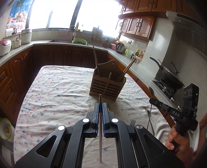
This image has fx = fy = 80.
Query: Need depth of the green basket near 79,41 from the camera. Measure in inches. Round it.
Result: 57 inches
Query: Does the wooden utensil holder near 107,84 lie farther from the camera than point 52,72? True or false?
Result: False
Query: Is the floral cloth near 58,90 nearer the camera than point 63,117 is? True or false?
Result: False
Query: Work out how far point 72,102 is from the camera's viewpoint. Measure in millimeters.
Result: 329 millimeters
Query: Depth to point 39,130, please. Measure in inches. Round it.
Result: 7 inches
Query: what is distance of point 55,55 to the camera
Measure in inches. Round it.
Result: 47 inches
